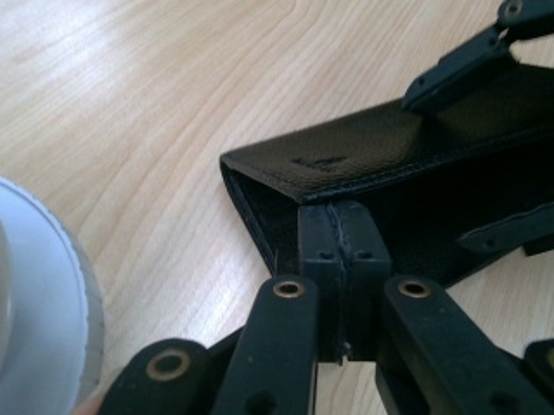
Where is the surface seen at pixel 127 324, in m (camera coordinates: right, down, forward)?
(-0.059, 0.046, 0.149)

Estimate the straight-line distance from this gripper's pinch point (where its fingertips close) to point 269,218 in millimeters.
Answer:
52

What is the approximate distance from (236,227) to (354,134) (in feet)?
0.22

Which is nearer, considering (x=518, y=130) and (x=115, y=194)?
(x=518, y=130)

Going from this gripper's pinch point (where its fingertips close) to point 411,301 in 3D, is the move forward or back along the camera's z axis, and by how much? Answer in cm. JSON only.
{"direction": "back", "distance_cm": 4.7}

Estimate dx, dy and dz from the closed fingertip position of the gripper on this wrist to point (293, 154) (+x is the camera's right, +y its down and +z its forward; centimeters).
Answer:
(-0.8, -2.7, 3.2)

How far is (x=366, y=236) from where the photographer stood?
80mm

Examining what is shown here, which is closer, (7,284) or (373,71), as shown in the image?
(7,284)

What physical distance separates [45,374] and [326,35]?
0.23m

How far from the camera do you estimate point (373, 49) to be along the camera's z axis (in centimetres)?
23.9

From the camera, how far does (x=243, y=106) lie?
207 millimetres

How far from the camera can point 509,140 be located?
11.1 cm

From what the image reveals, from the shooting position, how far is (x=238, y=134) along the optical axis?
0.20 meters

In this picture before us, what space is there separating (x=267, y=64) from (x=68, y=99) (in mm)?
110

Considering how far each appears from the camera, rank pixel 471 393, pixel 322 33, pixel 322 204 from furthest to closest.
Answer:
pixel 322 33 → pixel 322 204 → pixel 471 393

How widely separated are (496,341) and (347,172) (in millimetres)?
112

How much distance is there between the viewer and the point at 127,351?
144mm

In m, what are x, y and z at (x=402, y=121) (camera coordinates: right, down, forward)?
(0.053, -0.036, 0.157)

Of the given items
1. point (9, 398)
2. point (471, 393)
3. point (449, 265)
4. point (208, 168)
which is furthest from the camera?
point (208, 168)

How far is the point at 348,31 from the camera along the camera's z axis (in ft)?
0.81

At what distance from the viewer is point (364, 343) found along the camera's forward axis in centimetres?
7.8

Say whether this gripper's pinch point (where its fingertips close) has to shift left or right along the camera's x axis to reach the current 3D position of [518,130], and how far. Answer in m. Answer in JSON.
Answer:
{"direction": "right", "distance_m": 0.061}

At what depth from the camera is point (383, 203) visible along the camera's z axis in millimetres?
178

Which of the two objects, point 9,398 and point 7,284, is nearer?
point 7,284

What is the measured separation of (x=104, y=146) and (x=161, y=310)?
0.291 feet

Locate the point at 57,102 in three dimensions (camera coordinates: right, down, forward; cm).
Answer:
(-11.4, -5.4, 19.7)

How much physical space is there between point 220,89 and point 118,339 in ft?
0.45
